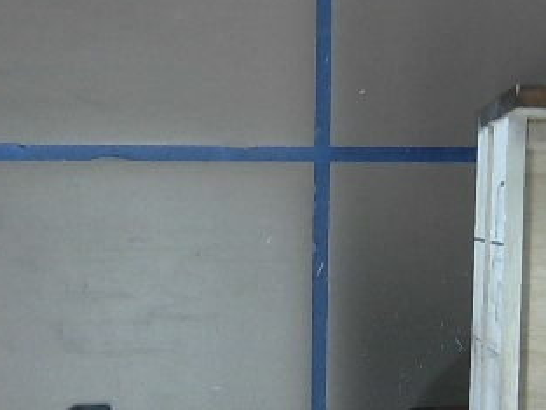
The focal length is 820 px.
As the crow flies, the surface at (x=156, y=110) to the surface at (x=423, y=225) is 7.2 inches.
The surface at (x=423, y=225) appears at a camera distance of 20.1 inches.
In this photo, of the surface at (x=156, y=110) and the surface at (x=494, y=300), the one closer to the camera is the surface at (x=494, y=300).
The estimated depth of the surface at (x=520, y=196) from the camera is 13.7 inches.
